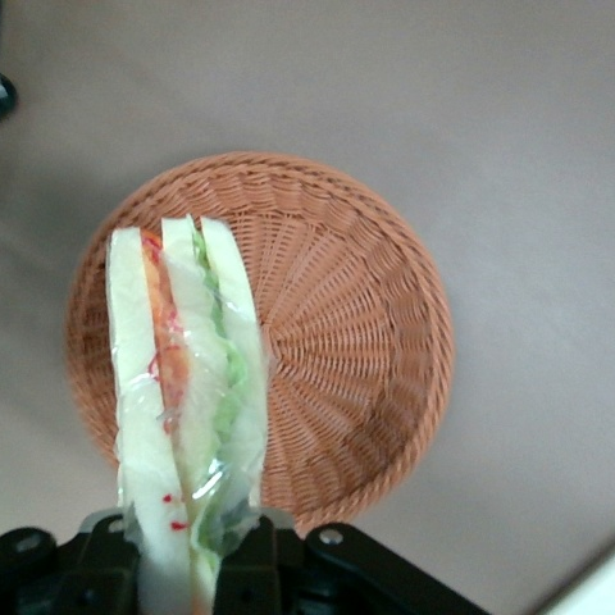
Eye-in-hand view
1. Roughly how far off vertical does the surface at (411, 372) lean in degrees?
29
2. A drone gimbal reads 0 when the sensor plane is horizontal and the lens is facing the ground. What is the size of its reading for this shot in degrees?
9
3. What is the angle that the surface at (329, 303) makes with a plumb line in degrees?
87
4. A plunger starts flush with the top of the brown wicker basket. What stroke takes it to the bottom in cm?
4.1
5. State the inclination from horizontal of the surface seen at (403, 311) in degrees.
62
